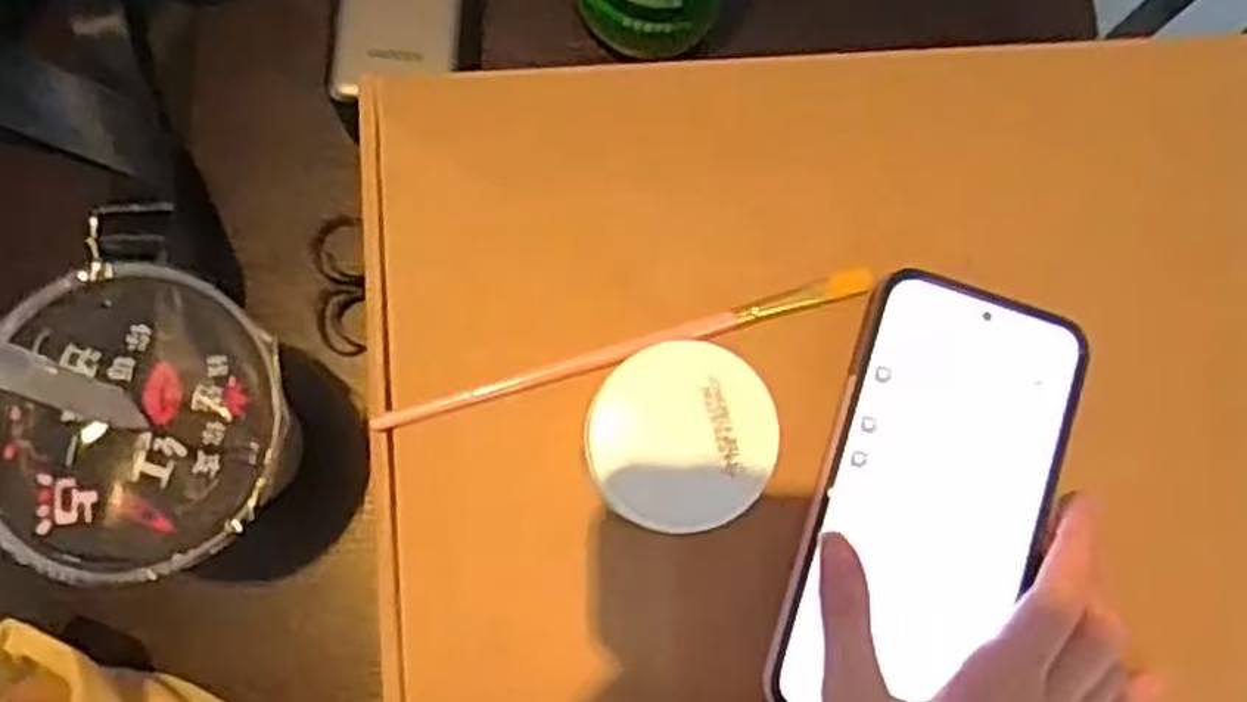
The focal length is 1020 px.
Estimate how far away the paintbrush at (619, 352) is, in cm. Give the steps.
Edges: (370, 421), (873, 275)
Physical span across the line of sight ~ 18.4 cm
Span in the image = sqrt((873 - 370)**2 + (421 - 275)**2) = 524 px
Distance = focal length * physical span / span in the image = 1020 * 18.4 / 524 = 35.8 cm
